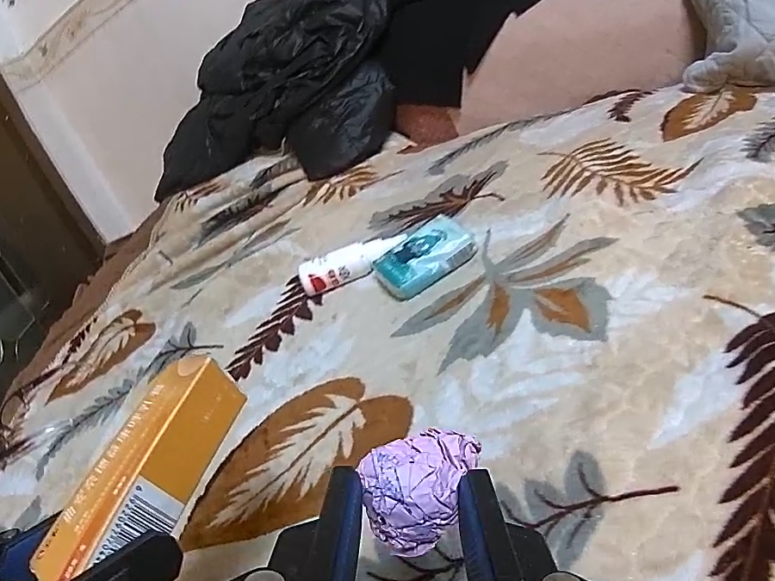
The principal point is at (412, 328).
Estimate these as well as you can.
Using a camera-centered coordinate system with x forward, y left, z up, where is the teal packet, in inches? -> (16.1, -1.1, 3.1)
